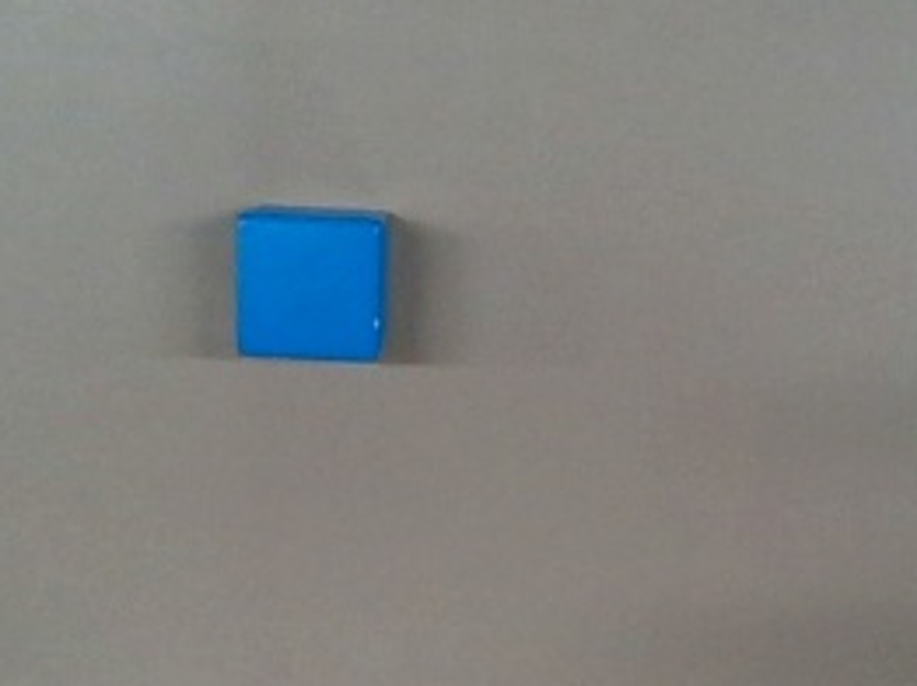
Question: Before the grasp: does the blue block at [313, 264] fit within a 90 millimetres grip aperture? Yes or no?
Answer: yes

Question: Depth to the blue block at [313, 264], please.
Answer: 471 millimetres

